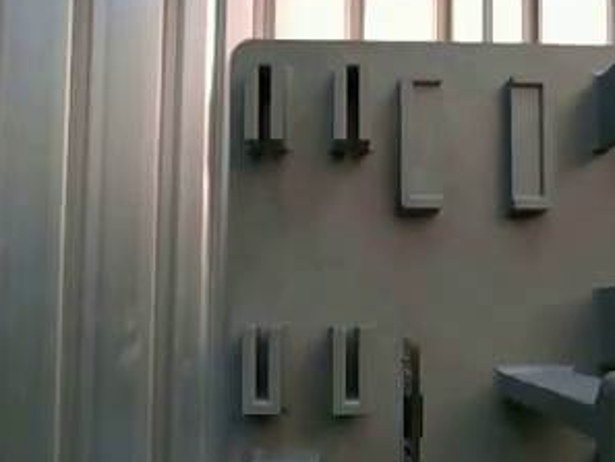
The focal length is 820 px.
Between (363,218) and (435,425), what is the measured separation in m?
0.093

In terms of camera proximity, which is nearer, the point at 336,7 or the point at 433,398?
the point at 433,398

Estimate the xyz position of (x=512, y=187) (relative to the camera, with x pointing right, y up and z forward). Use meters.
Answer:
(0.086, 0.018, 0.340)

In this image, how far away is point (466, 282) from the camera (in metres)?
0.347

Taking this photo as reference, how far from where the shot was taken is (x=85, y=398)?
35.1 centimetres

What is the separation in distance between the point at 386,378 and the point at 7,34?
22.0 cm

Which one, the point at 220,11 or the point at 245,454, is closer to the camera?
the point at 245,454

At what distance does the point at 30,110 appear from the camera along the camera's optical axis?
0.363 m

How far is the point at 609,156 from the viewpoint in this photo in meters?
0.351

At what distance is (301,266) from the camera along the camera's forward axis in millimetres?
349

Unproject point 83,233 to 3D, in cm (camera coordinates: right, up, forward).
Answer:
(-9.5, -0.1, 35.7)

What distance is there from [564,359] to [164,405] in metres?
0.172

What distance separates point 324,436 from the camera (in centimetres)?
34.2

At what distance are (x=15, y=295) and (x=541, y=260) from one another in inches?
8.85

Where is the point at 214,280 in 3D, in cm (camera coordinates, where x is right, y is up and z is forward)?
(-3.9, -2.2, 35.4)

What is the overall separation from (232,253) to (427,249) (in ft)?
0.271

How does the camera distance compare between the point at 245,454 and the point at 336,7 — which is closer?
the point at 245,454

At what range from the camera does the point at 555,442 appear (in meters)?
0.340

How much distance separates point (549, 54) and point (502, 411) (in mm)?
155

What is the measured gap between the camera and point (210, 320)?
1.156ft

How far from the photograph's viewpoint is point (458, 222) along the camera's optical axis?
0.349 m
